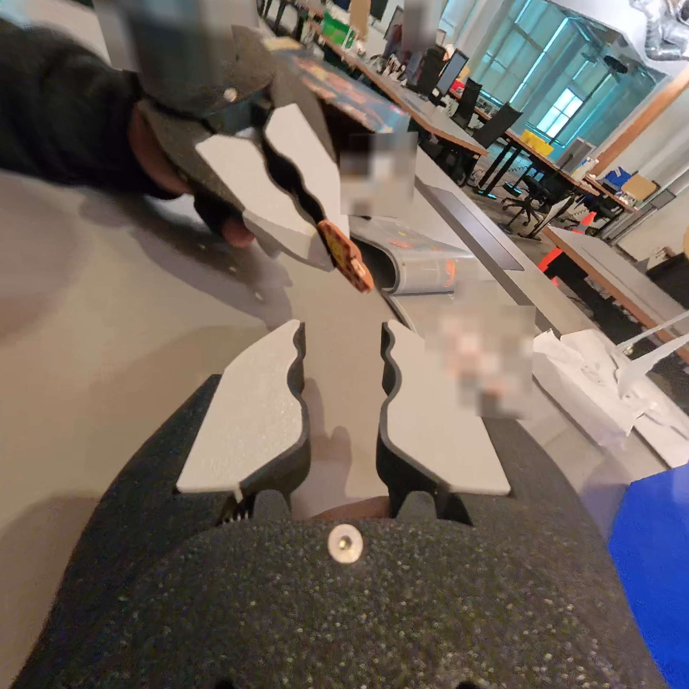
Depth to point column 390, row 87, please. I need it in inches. 90.9
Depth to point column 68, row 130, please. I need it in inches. 7.7
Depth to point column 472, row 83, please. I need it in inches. 146.2
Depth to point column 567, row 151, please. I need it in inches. 124.3
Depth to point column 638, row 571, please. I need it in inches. 7.0
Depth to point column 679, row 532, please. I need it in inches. 7.2
